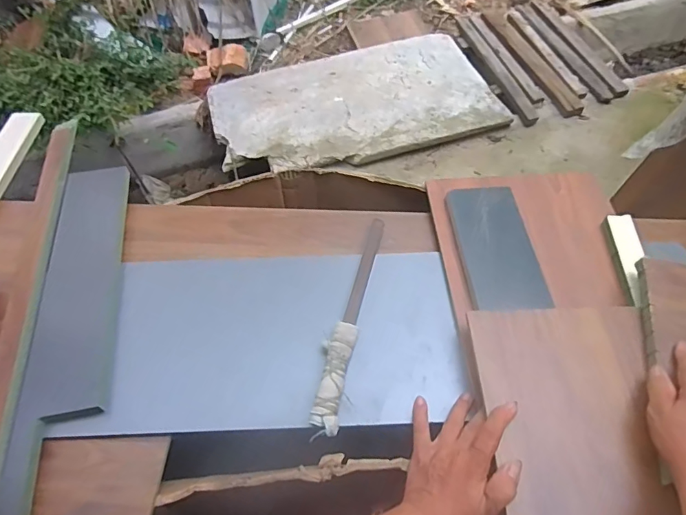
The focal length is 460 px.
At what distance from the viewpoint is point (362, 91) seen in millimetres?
1699

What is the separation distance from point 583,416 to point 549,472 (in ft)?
0.24

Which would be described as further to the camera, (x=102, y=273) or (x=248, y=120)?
(x=248, y=120)

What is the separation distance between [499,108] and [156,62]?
1.41 metres

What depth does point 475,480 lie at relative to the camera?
437 mm

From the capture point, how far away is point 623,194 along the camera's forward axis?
133.1cm

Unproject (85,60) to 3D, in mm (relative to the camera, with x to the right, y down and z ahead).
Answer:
(-911, -696, 1640)

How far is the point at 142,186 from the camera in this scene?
1871 millimetres

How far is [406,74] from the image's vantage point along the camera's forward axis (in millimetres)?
1748

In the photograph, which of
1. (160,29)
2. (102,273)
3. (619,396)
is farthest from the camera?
(160,29)

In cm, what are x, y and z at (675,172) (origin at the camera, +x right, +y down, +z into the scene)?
(81.8, -20.9, 113.8)

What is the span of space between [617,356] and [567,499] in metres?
0.18

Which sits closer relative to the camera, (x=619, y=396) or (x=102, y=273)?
(x=619, y=396)

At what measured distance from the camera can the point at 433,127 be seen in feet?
5.26

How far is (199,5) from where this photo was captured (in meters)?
1.93

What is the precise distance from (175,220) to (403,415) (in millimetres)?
441

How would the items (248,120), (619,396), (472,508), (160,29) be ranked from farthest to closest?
(160,29)
(248,120)
(619,396)
(472,508)

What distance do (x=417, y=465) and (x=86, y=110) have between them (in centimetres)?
163.0

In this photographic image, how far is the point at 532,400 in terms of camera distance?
0.49 m

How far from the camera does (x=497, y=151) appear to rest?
157.7 centimetres

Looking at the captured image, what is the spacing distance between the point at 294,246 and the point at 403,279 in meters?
0.18

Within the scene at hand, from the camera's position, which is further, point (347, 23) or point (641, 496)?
point (347, 23)

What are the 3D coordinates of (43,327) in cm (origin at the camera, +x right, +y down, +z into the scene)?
(-36.6, 8.5, 56.6)
